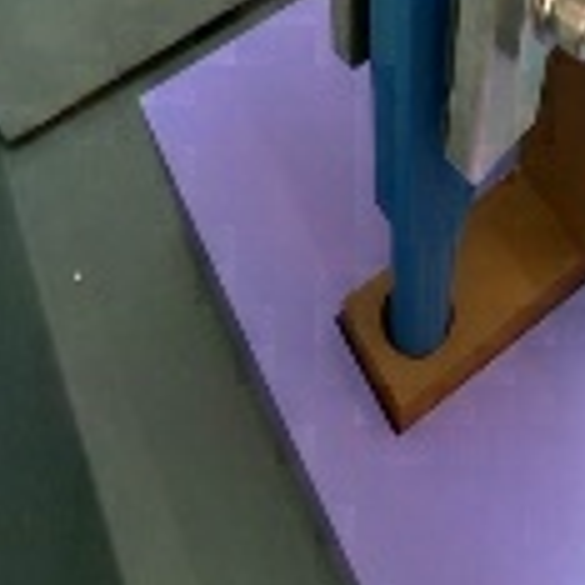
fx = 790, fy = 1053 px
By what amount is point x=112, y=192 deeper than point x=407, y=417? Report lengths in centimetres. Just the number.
13.4
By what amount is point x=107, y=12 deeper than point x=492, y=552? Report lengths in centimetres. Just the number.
16.6
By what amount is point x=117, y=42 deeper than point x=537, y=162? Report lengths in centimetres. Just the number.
14.3
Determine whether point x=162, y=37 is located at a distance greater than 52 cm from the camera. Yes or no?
No.
